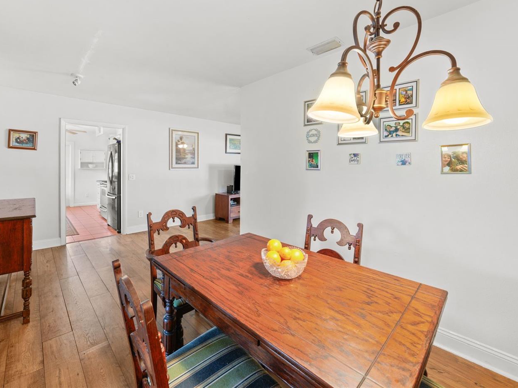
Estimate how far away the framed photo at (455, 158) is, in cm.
173.5
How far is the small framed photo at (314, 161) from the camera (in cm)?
258.2
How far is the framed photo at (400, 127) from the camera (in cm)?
199.8
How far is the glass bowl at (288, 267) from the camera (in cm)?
123.1
